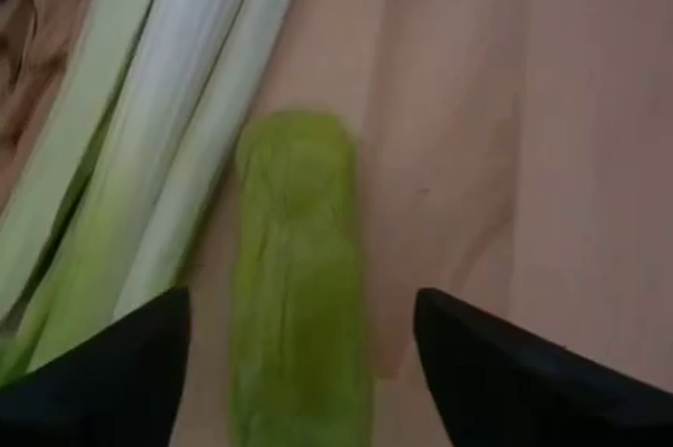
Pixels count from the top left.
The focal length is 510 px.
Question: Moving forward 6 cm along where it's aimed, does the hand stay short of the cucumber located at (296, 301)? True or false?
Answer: False.

